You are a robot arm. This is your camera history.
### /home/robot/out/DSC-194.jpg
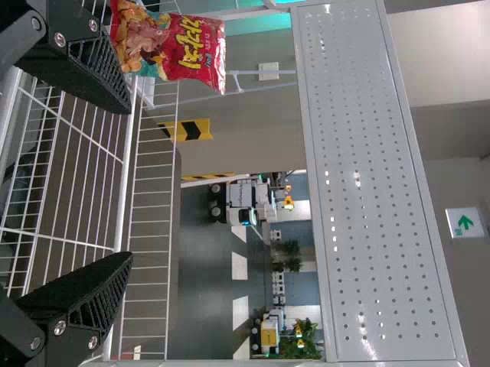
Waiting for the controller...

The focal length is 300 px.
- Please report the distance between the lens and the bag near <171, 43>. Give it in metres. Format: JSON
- {"result_m": 0.56}
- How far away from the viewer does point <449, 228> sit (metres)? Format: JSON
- {"result_m": 2.26}
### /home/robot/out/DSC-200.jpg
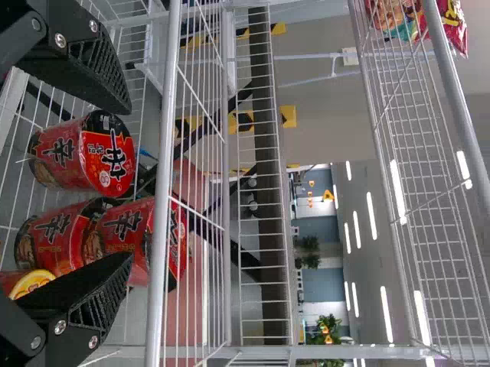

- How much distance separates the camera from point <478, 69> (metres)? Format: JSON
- {"result_m": 1.57}
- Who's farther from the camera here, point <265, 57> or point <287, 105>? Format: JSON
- {"result": "point <287, 105>"}
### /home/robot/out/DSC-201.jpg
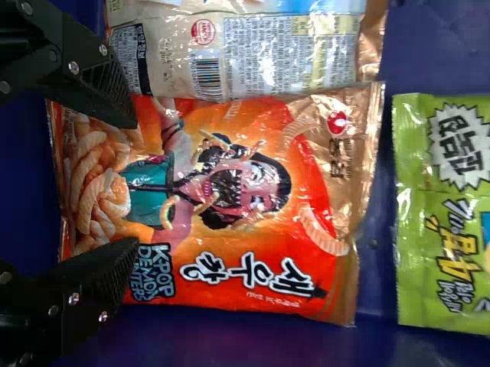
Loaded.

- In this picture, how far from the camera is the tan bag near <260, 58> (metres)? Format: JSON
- {"result_m": 0.19}
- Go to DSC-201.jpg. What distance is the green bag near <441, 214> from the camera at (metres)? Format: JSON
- {"result_m": 0.20}
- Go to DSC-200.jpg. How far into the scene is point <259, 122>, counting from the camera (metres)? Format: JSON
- {"result_m": 0.59}
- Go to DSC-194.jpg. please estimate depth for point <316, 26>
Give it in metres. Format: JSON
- {"result_m": 0.62}
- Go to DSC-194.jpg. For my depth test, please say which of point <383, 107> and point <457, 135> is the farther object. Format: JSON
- {"result": "point <457, 135>"}
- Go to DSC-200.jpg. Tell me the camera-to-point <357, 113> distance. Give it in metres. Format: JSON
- {"result_m": 1.66}
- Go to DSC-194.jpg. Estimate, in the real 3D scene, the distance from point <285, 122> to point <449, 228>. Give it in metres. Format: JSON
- {"result_m": 1.58}
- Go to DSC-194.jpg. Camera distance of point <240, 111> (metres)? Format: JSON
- {"result_m": 1.77}
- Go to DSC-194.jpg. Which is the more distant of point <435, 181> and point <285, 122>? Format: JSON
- {"result": "point <435, 181>"}
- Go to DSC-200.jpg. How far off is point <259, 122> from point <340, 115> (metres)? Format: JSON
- {"result_m": 1.21}
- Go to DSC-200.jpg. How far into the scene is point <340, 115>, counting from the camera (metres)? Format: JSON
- {"result_m": 1.67}
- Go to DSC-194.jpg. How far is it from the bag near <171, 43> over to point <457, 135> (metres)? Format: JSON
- {"result_m": 1.98}
